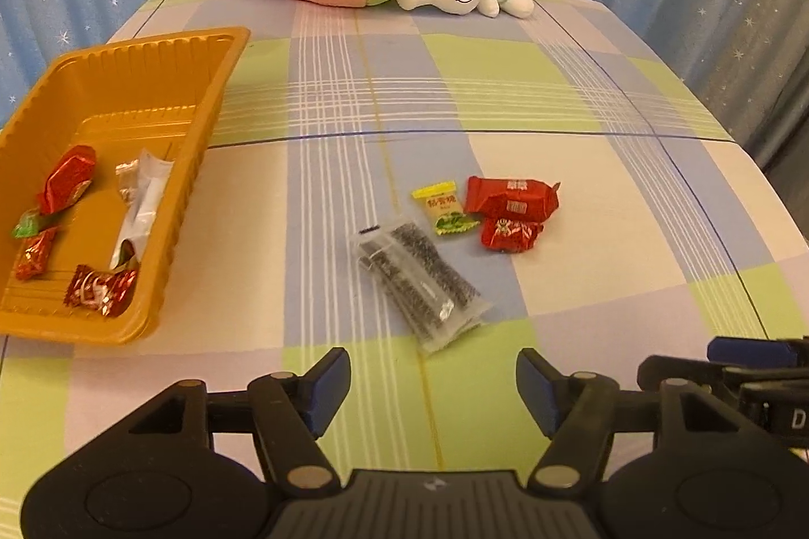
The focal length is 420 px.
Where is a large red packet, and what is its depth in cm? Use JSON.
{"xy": [511, 194], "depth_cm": 27.9}
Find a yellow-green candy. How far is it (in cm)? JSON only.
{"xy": [445, 208], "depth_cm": 28.5}
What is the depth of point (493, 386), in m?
0.229
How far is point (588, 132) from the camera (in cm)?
38.1
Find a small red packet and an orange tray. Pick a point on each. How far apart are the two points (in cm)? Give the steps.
Small red packet: pixel (511, 236), depth ≈ 27.4 cm
Orange tray: pixel (179, 64), depth ≈ 28.9 cm
Offset in the image plane ≈ 30.9 cm
Depth offset = 28.9 - 27.4 = 1.5 cm
Distance = √(offset in the image plane² + depth offset²) = √(30.9² + 1.5²) = 30.9 cm
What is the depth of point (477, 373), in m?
0.232
